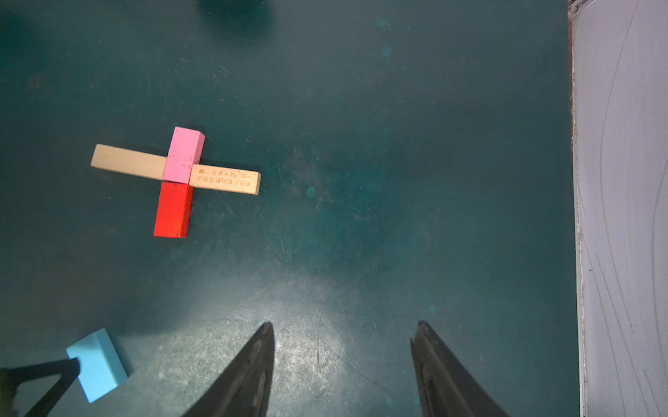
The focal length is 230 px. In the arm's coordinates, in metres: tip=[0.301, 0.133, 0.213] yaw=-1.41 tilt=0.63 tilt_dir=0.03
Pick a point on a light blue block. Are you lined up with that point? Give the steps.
Light blue block: at (103, 374)
Spot straight below the gripper: (321, 275)
Gap right in the picture ≈ -0.229 m
Gap up in the picture ≈ -0.094 m
Picture right, in the arm's axes = (cos(yaw), sin(yaw)) = (cos(-1.41), sin(-1.41)) = (0.160, -0.987)
Picture up, in the arm's axes = (-sin(yaw), cos(yaw)) = (0.987, 0.160)
Move = gap right × picture right + gap up × picture up = -0.229 × (0.160, -0.987) + (-0.094) × (0.987, 0.160) = (-0.129, 0.211) m
Goal = tip + move = (0.301, 0.133) + (-0.129, 0.211) = (0.172, 0.344) m
Distance to move = √((-0.129)² + 0.211²) = 0.247 m
Lined up (within 0.02 m)? 0.247 ≥ 0.02, so no
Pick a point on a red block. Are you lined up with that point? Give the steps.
Red block: at (175, 203)
Spot straight below the gripper: (321, 275)
Gap right in the picture ≈ -0.174 m
Gap up in the picture ≈ 0.078 m
Picture right, in the arm's axes = (cos(yaw), sin(yaw)) = (cos(-1.41), sin(-1.41)) = (0.160, -0.987)
Picture up, in the arm's axes = (-sin(yaw), cos(yaw)) = (0.987, 0.160)
Move = gap right × picture right + gap up × picture up = -0.174 × (0.160, -0.987) + 0.078 × (0.987, 0.160) = (0.049, 0.184) m
Goal = tip + move = (0.301, 0.133) + (0.049, 0.184) = (0.350, 0.317) m
Distance to move = √(0.049² + 0.184²) = 0.190 m
Lined up (within 0.02 m)? 0.190 ≥ 0.02, so no
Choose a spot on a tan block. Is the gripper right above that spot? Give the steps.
Tan block: at (209, 177)
Spot straight below the gripper: (321, 275)
Gap right in the picture ≈ -0.137 m
Gap up in the picture ≈ 0.108 m
Picture right, in the arm's axes = (cos(yaw), sin(yaw)) = (cos(-1.41), sin(-1.41)) = (0.160, -0.987)
Picture up, in the arm's axes = (-sin(yaw), cos(yaw)) = (0.987, 0.160)
Move = gap right × picture right + gap up × picture up = -0.137 × (0.160, -0.987) + 0.108 × (0.987, 0.160) = (0.085, 0.152) m
Goal = tip + move = (0.301, 0.133) + (0.085, 0.152) = (0.386, 0.285) m
Distance to move = √(0.085² + 0.152²) = 0.174 m
Lined up (within 0.02 m)? 0.174 ≥ 0.02, so no
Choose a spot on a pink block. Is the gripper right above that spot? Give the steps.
Pink block: at (186, 145)
Spot straight below the gripper: (321, 275)
Gap right in the picture ≈ -0.167 m
Gap up in the picture ≈ 0.144 m
Picture right, in the arm's axes = (cos(yaw), sin(yaw)) = (cos(-1.41), sin(-1.41)) = (0.160, -0.987)
Picture up, in the arm's axes = (-sin(yaw), cos(yaw)) = (0.987, 0.160)
Move = gap right × picture right + gap up × picture up = -0.167 × (0.160, -0.987) + 0.144 × (0.987, 0.160) = (0.115, 0.188) m
Goal = tip + move = (0.301, 0.133) + (0.115, 0.188) = (0.416, 0.321) m
Distance to move = √(0.115² + 0.188²) = 0.220 m
Lined up (within 0.02 m)? 0.220 ≥ 0.02, so no
